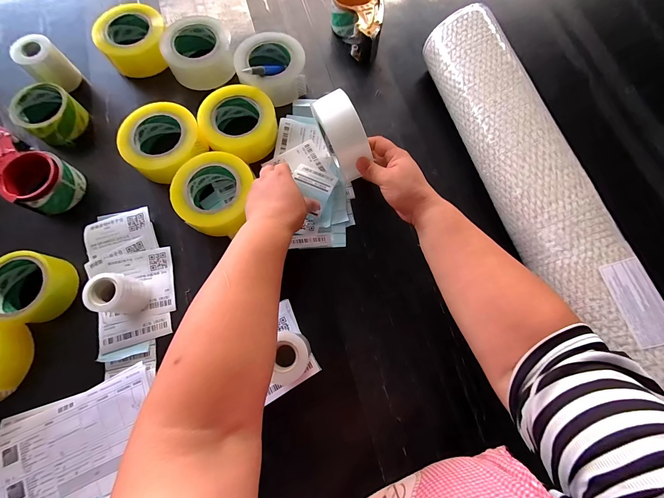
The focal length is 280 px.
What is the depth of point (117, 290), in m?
0.375
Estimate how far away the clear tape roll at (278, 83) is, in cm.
51.2
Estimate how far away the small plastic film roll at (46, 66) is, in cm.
50.6
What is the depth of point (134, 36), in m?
0.507
